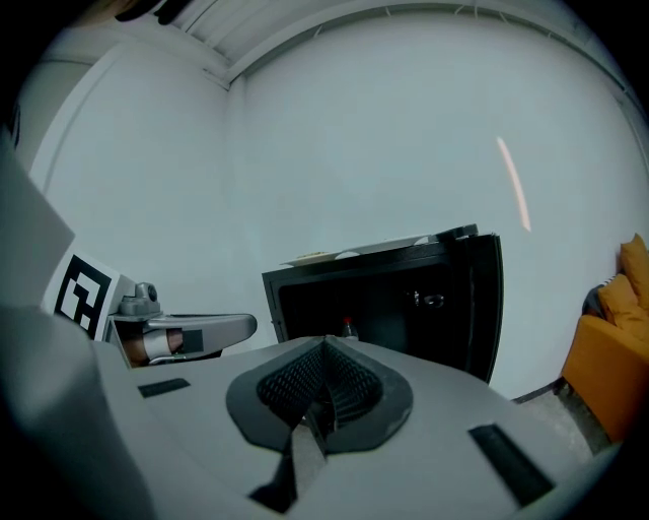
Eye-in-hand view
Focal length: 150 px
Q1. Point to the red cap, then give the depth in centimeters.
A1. x=348, y=321, 53.3 centimetres

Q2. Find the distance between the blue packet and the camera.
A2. Blue packet not found

